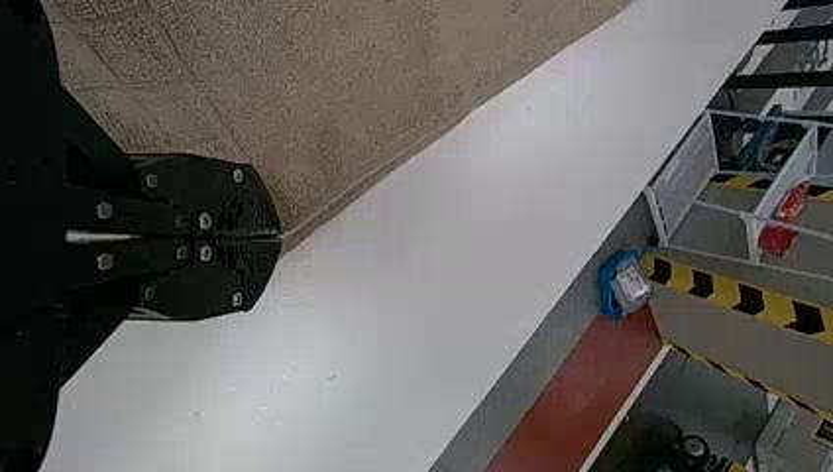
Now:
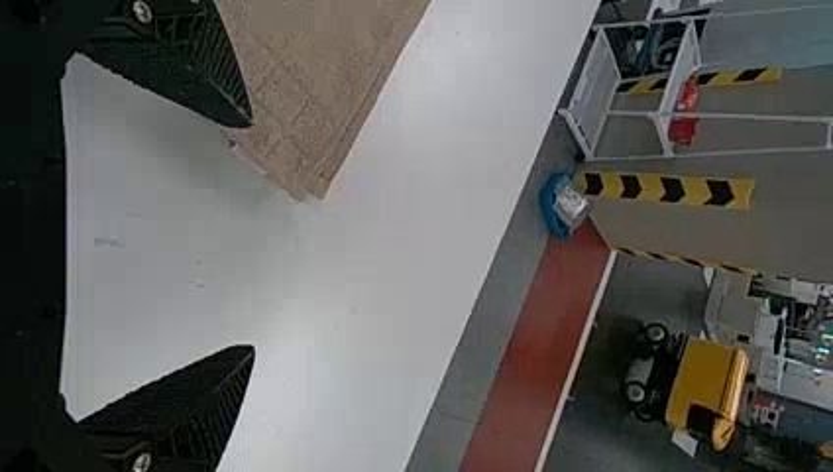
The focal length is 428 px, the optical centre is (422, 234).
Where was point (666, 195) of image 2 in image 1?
[742, 305]
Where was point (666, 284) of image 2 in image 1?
[719, 396]
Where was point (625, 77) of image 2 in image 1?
[723, 168]
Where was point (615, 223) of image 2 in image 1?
[677, 318]
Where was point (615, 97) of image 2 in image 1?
[707, 186]
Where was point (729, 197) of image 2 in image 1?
[818, 327]
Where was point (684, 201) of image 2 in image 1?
[761, 316]
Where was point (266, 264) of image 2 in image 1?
[261, 306]
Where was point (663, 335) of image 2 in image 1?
[702, 451]
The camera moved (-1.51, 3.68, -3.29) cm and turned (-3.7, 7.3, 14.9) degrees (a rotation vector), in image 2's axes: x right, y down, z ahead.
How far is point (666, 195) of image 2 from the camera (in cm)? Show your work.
Match in image 1: (742, 305)
Lens distortion: small
Without the rotation = (742, 305) rotated by (3.7, -7.3, -14.9) degrees = (667, 202)
Shift in y = 202 − 195 = 7 px, too small to triangulate
Depth by eye ≈ 200.9 cm
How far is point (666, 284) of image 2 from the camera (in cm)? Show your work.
Match in image 1: (719, 396)
Lens distortion: small
Without the rotation = (719, 396) rotated by (3.7, -7.3, -14.9) degrees = (665, 287)
Shift in y = 287 − 284 = 3 px, too small to triangulate
Depth by eye ≈ 410.8 cm
